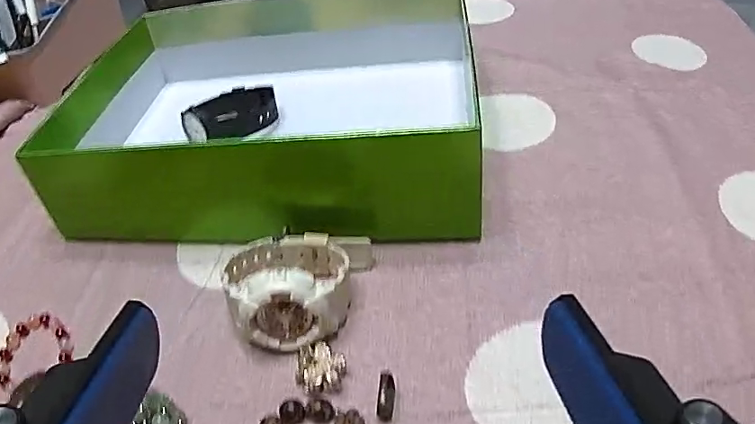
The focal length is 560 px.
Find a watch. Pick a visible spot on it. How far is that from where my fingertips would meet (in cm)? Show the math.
Where the fingertips would meet: at (358, 309), depth ≈ 12.9 cm
Watch: at (234, 114), depth ≈ 42.2 cm
Forward = object depth − fingertip depth = 42.2 − 12.9 = 29.3 cm
Right of the fingertips ≈ -9.4 cm
Down from the fingertips ≈ -6.9 cm
Straight-line distance = √(forward² + right² + down²) = √(29.3² + (-9.4)² + (-6.9)²) = 31.5 cm
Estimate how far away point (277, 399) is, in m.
0.234
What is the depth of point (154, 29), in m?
0.459
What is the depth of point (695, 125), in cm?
34.1
